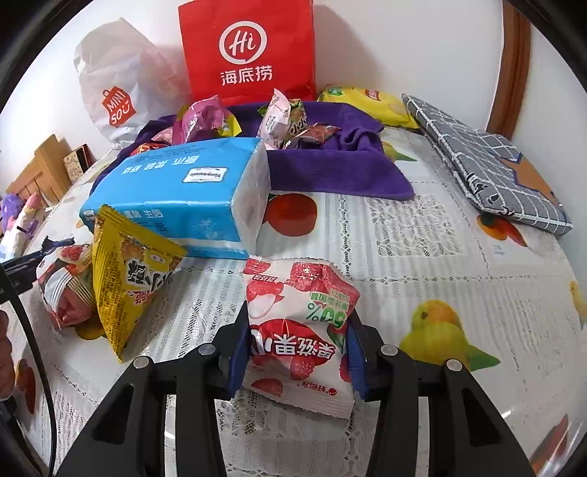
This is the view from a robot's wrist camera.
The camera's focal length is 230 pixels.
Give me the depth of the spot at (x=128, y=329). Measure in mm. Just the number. 106
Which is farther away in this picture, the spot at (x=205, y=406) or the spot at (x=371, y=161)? spot at (x=371, y=161)
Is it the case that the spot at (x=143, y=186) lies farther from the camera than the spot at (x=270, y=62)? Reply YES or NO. NO
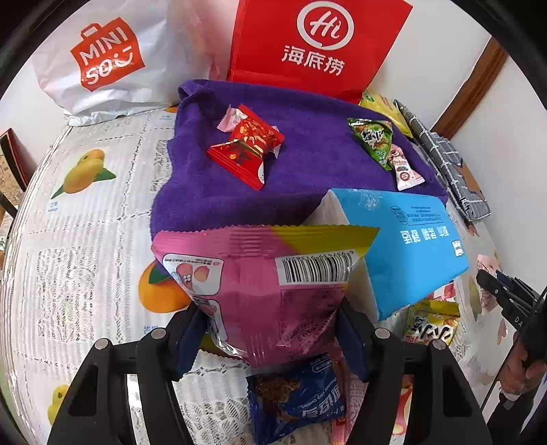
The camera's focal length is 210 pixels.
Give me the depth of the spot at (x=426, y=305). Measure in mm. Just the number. 133
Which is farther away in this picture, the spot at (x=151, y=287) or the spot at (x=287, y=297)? spot at (x=151, y=287)
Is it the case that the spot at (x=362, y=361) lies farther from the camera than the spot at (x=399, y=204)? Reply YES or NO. NO
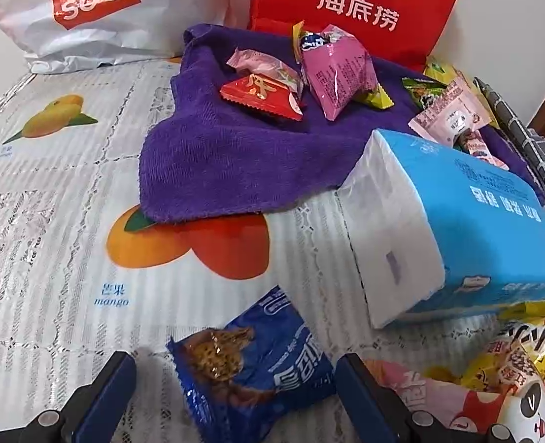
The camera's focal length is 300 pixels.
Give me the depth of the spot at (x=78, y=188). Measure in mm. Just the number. 155
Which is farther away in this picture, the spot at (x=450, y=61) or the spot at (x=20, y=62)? spot at (x=450, y=61)
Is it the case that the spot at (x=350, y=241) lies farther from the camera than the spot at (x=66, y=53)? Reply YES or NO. NO
